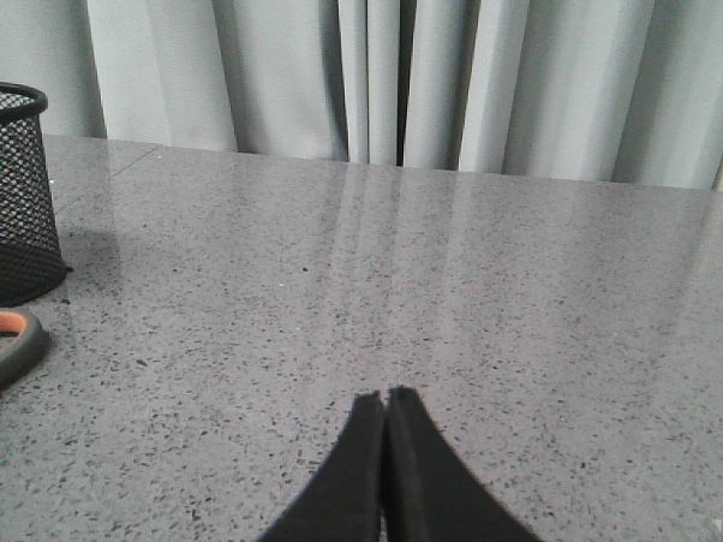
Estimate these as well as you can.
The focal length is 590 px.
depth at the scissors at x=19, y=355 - 247 mm
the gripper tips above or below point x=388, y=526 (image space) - above
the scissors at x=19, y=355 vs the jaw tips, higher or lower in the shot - higher
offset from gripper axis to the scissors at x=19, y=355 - 153 mm to the left / 47 mm down
